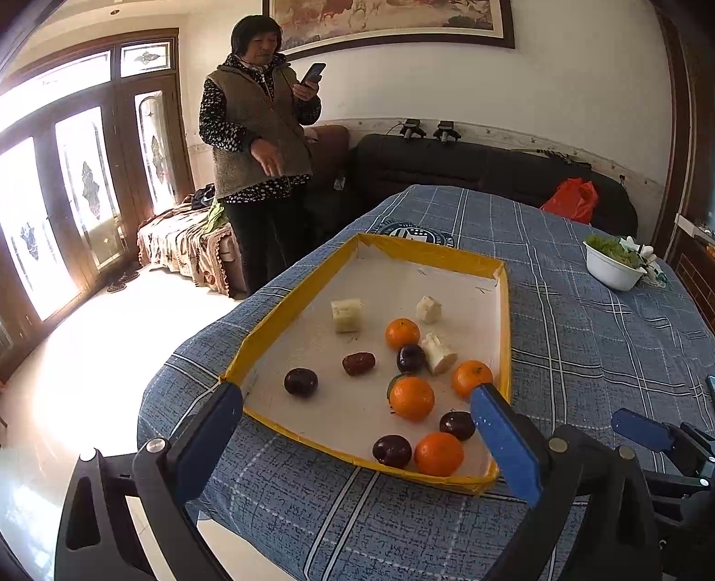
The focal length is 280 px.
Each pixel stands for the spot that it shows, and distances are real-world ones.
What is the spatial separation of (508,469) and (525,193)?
5.338 feet

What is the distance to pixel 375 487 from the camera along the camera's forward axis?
0.546 ft

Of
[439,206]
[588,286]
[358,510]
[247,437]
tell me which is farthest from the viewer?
[439,206]

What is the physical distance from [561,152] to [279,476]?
6.554ft

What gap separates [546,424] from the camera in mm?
196

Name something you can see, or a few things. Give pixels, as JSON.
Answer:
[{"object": "whole yellow-rimmed tray", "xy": [504, 316]}]

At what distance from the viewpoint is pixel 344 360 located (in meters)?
0.26

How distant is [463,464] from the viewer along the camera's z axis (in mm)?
177

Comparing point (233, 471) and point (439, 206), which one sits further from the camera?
point (439, 206)

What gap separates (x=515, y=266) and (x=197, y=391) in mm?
492

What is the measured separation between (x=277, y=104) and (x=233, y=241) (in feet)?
2.75

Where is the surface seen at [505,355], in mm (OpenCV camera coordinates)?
(138, 59, 231)

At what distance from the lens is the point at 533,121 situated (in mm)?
1257

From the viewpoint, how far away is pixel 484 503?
14.7 centimetres

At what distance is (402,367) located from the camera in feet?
0.81

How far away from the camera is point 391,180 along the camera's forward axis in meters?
1.61

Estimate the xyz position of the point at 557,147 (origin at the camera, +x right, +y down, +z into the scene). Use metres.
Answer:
(1.240, -0.911, 1.257)

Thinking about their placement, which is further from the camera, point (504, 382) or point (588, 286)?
point (588, 286)
